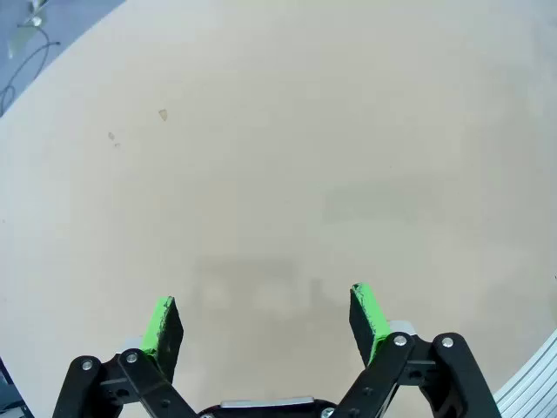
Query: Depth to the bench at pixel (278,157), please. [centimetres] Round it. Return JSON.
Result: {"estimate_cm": 26}
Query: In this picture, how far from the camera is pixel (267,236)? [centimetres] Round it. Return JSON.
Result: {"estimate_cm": 25}
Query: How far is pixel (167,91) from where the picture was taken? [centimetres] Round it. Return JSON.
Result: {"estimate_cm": 27}
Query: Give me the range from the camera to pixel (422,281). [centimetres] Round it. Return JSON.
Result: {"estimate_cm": 24}
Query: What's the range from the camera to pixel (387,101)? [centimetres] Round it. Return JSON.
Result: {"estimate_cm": 25}
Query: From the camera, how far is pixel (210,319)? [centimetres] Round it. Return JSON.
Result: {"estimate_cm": 24}
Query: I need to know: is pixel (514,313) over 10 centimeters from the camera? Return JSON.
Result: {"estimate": true}
